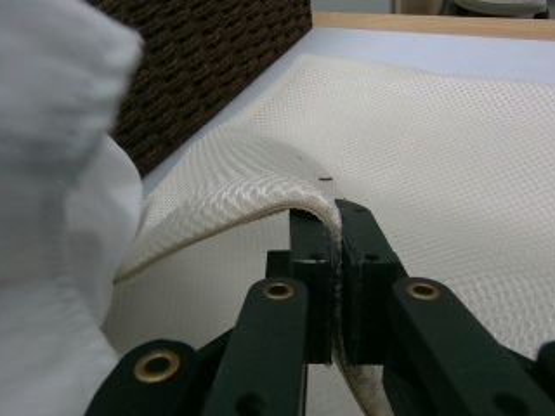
**Quick one: depth of the spot at (x=6, y=215)? Measure in cm. Leave out the unit.**
10.4

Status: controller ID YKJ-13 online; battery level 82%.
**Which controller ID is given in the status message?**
The controller ID given is YKJ-13.

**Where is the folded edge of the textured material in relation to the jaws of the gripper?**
The folded edge is between the two jaws of the gripper.

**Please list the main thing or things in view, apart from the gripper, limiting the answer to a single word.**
Fabric

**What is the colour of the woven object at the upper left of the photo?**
Dark brown

